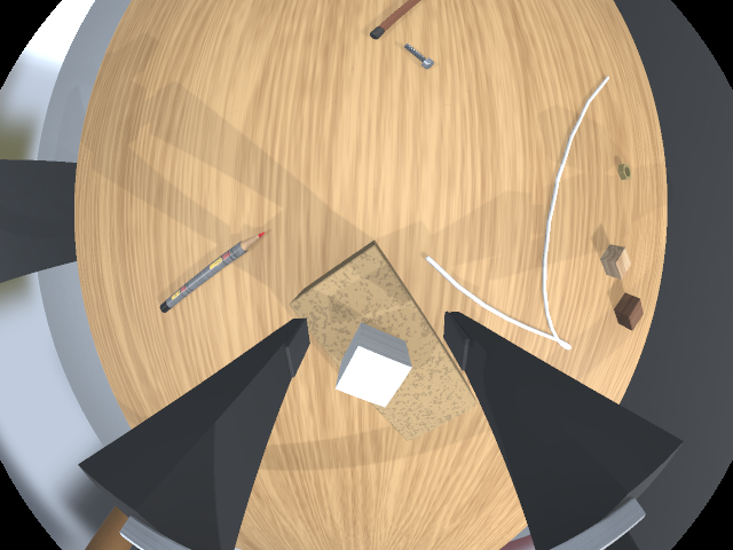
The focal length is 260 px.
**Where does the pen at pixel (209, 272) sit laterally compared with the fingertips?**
Left 13.3 centimeters

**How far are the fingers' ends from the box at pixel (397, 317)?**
Approx. 2.2 centimeters

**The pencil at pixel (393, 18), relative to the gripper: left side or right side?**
Right

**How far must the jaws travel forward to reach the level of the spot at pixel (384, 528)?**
Approx. 5.4 centimeters

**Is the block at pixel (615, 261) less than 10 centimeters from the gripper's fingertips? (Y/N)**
N

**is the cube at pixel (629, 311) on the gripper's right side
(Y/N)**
Y

